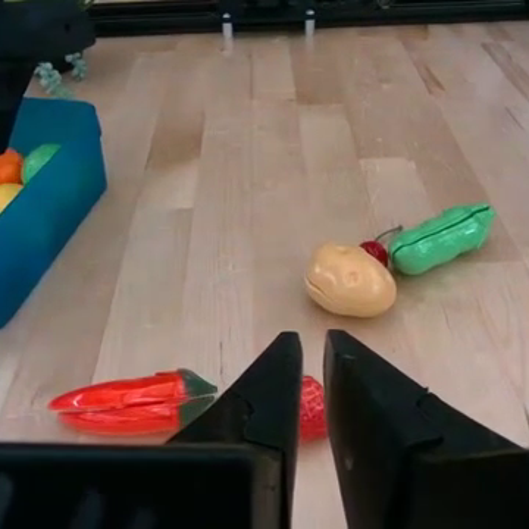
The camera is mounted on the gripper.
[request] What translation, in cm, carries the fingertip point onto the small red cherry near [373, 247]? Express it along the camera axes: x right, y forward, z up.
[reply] (5.9, 20.4, 3.4)
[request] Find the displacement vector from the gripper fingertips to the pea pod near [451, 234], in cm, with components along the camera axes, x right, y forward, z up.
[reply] (11.0, 20.1, 4.2)
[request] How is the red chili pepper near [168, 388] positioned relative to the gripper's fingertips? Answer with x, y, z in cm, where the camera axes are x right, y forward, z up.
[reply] (-6.0, 12.7, -4.0)
